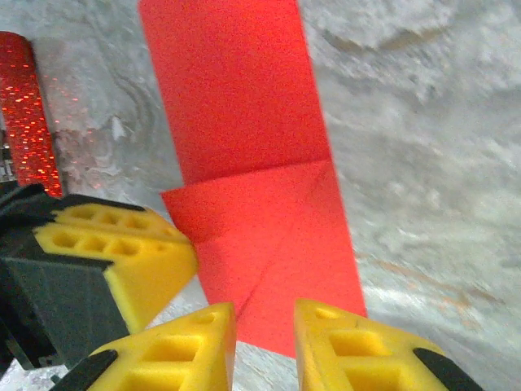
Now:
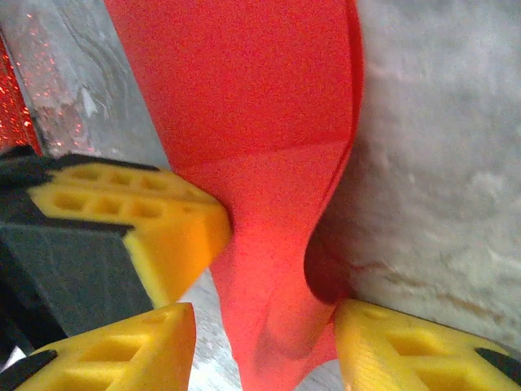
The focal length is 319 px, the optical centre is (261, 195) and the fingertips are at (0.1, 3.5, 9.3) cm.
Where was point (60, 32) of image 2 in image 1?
[101, 73]
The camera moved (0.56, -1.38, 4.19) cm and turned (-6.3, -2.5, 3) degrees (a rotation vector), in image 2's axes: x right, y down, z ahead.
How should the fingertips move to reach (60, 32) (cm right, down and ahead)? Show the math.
In image 1: (101, 73)
Lens distortion: small
With the camera's turn undone = (101, 73) rotated by (6.3, 2.5, -3) degrees = (104, 43)
Shift in x = 104 - 60 = 44 px
Pixels from centre = 104 - 261 = -157 px
Depth = (focal length × move right - pixels from centre × move ahead) / shift = (319 × 0.56 - (-157) × 4.19) / 44 = (178.64 - (-657.83)) / 44 = 836.47 / 44 = 19.0 cm
Right of the camera ≈ -12.1 cm
Down from the camera ≈ -9.8 cm
Offset = (right, down, depth) - fingertips = (-12.1, -9.8, 19.0) - (0.1, 3.5, 9.3) = (-12.2, -13.3, 9.7) cm
Between the fingers? no
